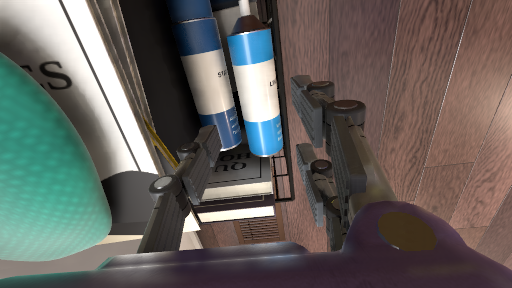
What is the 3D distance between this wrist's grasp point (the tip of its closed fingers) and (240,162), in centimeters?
20.8

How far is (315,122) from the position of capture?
8.9 centimetres

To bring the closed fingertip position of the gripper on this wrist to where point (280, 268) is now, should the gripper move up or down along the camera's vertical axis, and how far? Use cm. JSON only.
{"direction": "down", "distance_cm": 1.9}

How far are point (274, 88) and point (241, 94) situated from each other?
4.6 cm

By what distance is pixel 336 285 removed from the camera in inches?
1.01

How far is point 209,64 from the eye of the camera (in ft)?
0.851

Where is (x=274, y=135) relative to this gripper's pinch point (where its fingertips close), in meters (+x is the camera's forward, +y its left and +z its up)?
(0.163, -0.028, 0.012)

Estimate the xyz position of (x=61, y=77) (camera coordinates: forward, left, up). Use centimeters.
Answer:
(12.4, 11.7, 4.0)

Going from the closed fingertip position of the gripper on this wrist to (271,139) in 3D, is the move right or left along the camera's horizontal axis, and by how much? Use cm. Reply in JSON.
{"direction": "right", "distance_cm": 2.4}

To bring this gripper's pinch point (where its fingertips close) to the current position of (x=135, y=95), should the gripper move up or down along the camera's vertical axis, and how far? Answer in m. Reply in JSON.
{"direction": "up", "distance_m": 0.034}

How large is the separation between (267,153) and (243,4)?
0.198m

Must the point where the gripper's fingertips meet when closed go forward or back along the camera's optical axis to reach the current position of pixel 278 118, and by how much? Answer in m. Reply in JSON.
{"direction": "forward", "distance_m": 0.160}

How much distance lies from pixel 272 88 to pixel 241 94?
0.142 feet

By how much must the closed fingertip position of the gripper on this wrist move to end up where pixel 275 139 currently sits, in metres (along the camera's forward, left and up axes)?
(0.167, -0.030, 0.006)

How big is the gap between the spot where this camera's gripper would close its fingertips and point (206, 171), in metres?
0.040

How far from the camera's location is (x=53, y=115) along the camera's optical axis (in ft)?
0.370

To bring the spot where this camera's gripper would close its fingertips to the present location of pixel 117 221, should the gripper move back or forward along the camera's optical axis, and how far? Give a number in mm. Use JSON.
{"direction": "forward", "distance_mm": 39}

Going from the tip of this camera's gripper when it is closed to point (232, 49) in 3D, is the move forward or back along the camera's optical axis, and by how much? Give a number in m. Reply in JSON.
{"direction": "forward", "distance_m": 0.109}

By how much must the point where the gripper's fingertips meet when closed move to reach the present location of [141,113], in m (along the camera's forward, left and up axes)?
(0.007, 0.085, 0.022)

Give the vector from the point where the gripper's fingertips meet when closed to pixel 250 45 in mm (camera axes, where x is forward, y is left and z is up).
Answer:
(97, 6, 116)
